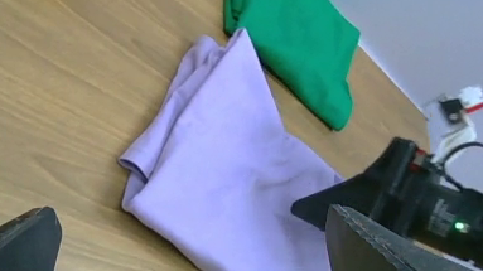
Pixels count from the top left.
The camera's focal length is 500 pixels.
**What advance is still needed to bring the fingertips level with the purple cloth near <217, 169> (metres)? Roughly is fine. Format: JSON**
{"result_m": 0.21}

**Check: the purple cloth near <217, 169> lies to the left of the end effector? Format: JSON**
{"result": false}

